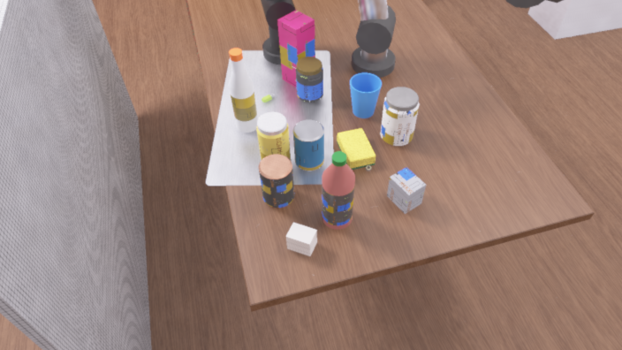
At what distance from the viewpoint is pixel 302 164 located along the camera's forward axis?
3.860ft

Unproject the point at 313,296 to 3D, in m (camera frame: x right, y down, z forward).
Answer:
(0.008, 0.411, 1.628)

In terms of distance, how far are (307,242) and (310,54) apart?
1.952 feet

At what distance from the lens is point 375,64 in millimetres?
1420

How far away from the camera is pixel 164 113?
225.1cm

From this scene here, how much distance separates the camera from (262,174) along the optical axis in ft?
3.43

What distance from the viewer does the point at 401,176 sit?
1.08 metres

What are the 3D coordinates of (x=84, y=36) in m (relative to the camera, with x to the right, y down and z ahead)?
(-0.713, -0.436, 1.566)

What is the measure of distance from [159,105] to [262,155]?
51.71 inches

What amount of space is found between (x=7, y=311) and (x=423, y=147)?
3.070 feet

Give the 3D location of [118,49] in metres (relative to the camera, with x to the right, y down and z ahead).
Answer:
(-1.004, -0.660, 2.591)

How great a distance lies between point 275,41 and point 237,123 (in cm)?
32.7

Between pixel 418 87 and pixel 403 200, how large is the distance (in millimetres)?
462

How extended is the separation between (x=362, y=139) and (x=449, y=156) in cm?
22.8

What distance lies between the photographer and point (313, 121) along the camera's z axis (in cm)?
114.9

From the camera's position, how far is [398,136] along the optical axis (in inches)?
47.66

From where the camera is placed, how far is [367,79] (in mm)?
1298

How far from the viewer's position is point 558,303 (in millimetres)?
1582
